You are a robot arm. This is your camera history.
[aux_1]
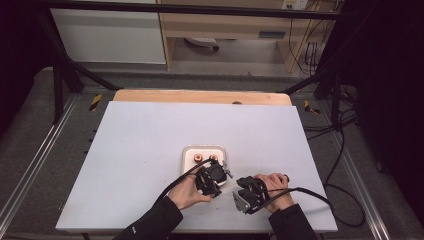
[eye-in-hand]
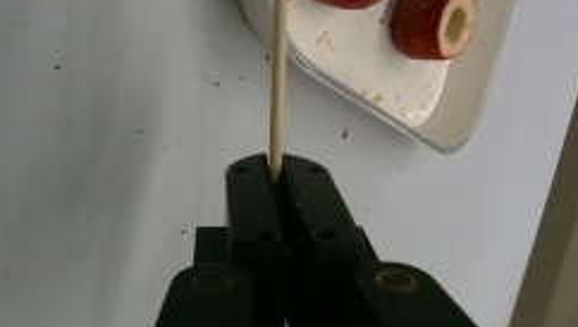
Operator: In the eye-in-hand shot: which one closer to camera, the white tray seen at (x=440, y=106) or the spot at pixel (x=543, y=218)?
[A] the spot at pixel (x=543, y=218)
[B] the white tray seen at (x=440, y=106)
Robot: [B] the white tray seen at (x=440, y=106)
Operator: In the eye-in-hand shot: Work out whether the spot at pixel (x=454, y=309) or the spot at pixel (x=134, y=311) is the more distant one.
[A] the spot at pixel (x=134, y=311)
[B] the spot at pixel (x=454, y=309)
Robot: [A] the spot at pixel (x=134, y=311)
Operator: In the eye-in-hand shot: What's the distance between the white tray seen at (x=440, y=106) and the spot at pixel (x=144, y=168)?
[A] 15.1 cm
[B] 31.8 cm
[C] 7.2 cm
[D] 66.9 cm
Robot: [A] 15.1 cm
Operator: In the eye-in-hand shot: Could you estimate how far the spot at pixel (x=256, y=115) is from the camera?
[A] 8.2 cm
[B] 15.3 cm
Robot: [B] 15.3 cm
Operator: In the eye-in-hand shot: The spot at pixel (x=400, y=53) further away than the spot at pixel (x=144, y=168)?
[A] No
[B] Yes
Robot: [B] Yes
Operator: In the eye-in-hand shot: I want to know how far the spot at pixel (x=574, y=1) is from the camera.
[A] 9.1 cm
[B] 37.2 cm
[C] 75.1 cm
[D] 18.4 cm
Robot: [B] 37.2 cm
